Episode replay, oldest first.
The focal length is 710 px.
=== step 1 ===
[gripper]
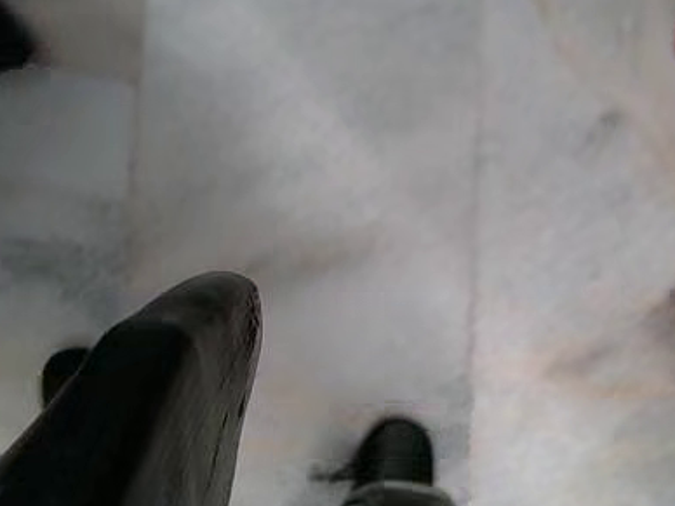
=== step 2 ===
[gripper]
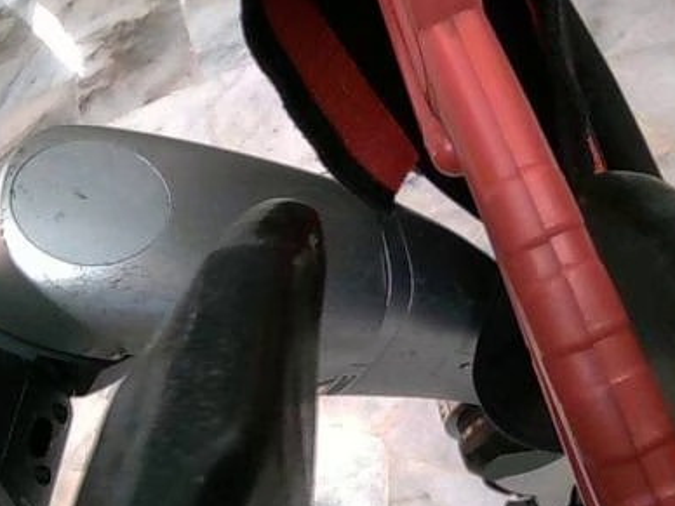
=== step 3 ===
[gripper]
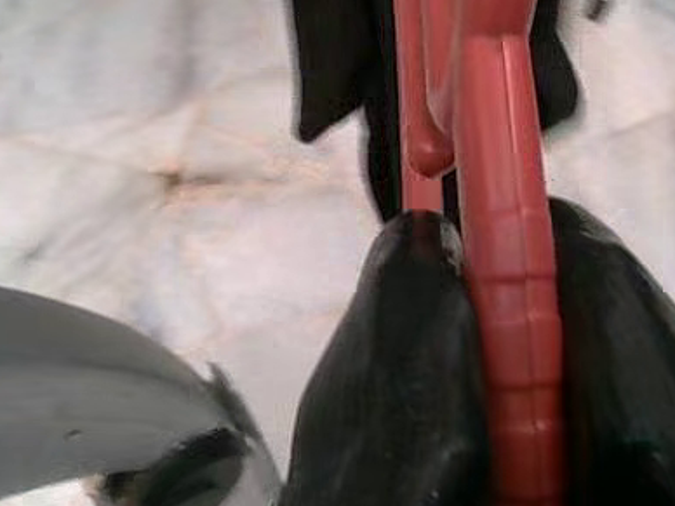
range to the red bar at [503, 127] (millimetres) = 66
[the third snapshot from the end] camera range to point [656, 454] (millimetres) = 612
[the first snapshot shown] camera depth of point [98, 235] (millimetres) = 635
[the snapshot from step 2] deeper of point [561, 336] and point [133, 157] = point [133, 157]
